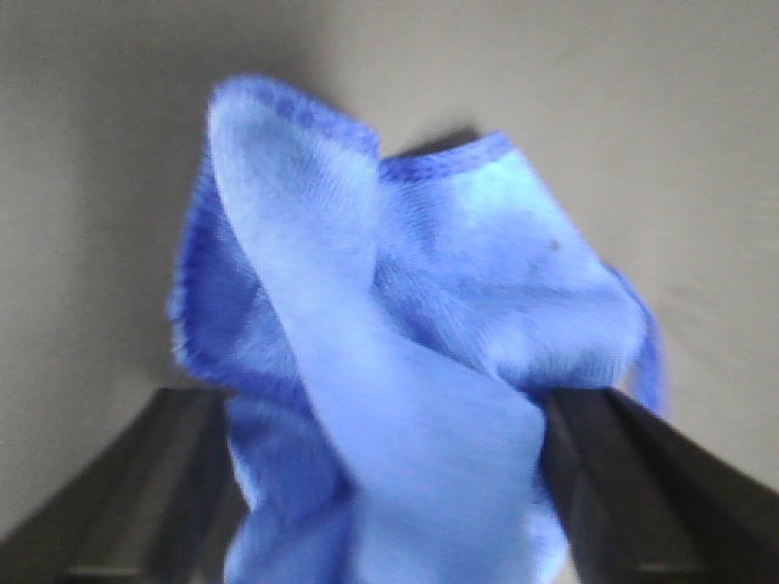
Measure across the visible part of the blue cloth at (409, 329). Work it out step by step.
True size: about 12.5 cm
Edges: (174, 329), (656, 329)
Apparent size = 656 - 174 = 482 px
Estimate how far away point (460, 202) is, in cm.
14.5
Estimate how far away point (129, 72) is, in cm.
14.1
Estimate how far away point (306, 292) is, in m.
0.119
